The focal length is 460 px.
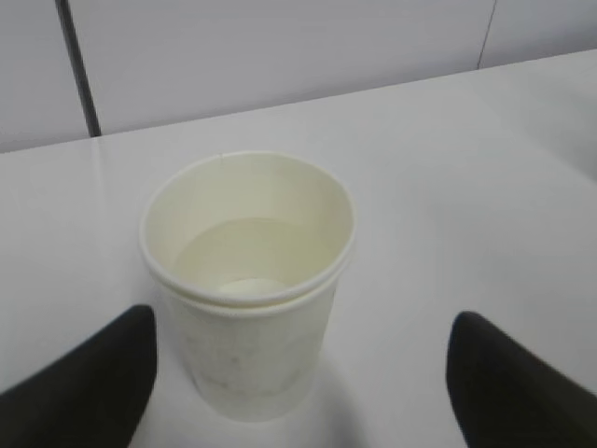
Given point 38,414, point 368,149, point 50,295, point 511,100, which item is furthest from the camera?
point 511,100

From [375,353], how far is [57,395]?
152mm

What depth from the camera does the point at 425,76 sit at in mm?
471

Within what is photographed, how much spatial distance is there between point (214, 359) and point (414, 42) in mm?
385

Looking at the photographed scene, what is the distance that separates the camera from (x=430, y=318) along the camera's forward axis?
22.2 centimetres

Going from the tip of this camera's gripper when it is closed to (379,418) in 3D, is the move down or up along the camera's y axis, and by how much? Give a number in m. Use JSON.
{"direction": "down", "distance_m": 0.051}

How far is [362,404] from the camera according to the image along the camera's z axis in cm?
18.6

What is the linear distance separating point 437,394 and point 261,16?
0.295 m

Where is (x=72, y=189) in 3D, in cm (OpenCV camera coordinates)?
(-14.4, -1.2, 29.4)

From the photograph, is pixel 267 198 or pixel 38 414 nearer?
pixel 38 414

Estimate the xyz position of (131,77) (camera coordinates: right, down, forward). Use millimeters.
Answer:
(-125, -98, 344)

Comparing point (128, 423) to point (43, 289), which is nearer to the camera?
point (128, 423)

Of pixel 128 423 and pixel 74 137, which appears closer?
pixel 128 423

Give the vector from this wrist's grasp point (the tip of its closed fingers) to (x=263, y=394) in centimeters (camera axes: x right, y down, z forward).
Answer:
(-1.5, 3.3, 4.1)

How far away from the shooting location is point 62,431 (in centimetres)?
7.5

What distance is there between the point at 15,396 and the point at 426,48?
0.452 m

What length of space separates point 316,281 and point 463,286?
0.139 meters

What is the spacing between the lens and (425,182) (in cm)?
31.4

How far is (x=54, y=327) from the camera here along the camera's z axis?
210 millimetres

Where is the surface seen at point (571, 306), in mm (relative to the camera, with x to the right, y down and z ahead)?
(136, 49, 231)

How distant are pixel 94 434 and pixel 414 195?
249mm

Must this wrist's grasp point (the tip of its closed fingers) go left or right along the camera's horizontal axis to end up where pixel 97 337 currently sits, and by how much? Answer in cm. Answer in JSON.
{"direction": "left", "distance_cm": 4.5}

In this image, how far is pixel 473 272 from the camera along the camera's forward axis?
0.248 m

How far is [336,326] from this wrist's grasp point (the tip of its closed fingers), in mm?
99

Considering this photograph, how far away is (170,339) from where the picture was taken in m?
0.207

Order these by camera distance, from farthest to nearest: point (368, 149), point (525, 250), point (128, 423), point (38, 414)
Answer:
1. point (368, 149)
2. point (525, 250)
3. point (128, 423)
4. point (38, 414)

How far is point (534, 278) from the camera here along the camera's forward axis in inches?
9.67
